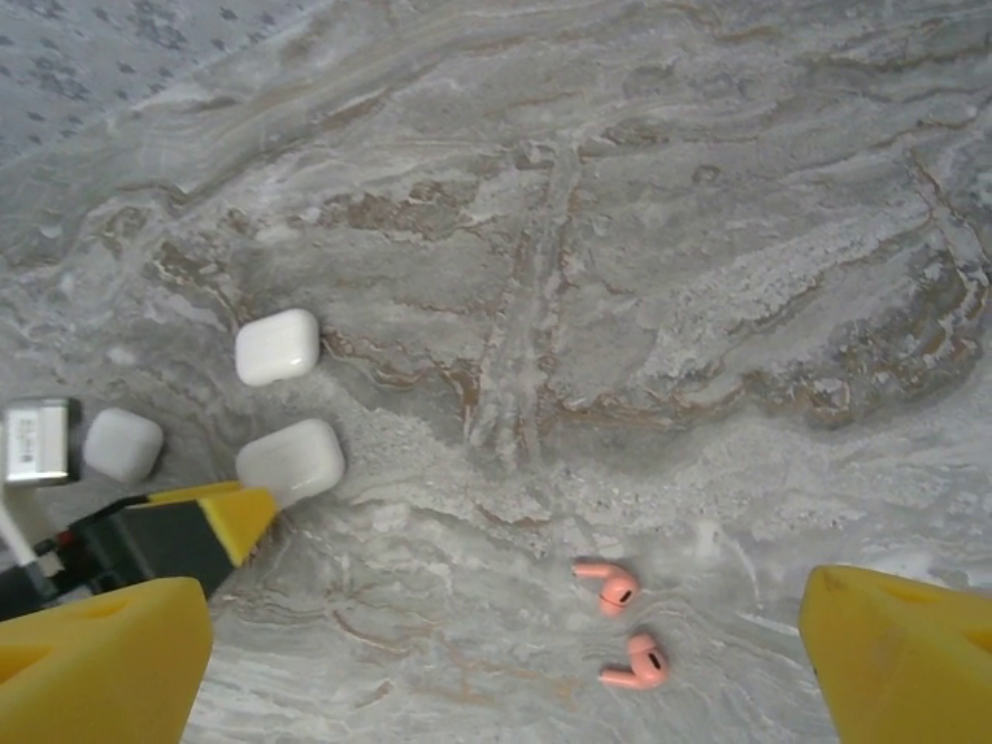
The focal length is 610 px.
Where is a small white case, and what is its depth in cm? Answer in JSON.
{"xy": [276, 347], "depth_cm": 38.2}
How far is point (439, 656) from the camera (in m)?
0.312
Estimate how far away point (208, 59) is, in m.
0.528
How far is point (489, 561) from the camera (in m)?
0.317
